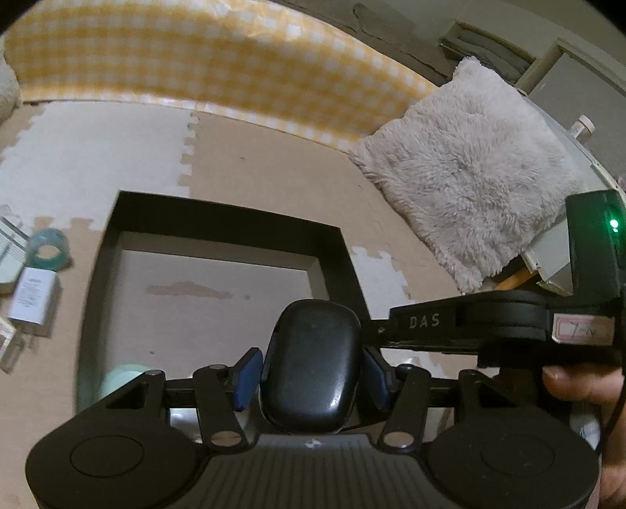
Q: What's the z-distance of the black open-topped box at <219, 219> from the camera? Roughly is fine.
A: 23cm
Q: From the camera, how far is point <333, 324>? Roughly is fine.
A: 14cm
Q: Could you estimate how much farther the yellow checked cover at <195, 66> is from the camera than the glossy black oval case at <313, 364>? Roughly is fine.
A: 20cm
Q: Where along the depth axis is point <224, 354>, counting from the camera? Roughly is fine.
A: 22cm
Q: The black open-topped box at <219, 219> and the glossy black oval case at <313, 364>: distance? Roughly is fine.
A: 15cm
